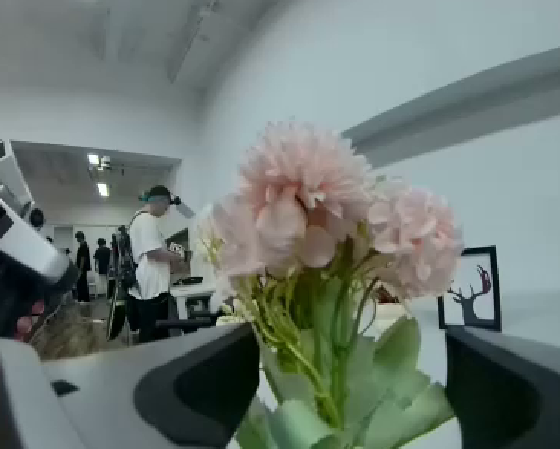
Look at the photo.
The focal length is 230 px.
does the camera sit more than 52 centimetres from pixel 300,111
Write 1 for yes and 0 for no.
1

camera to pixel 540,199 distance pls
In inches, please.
The range from the camera to pixel 540,199 is 15.9 inches.

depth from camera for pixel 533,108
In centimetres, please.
The estimated depth of pixel 533,108 from the camera is 39.7 centimetres.

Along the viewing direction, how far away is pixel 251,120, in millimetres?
Relative to the camera, pixel 251,120 sits at a depth of 1608 millimetres.

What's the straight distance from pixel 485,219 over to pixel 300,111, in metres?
The actual distance between pixel 485,219 and pixel 300,111 is close to 1.017 metres.

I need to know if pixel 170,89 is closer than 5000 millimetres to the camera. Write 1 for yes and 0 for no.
1

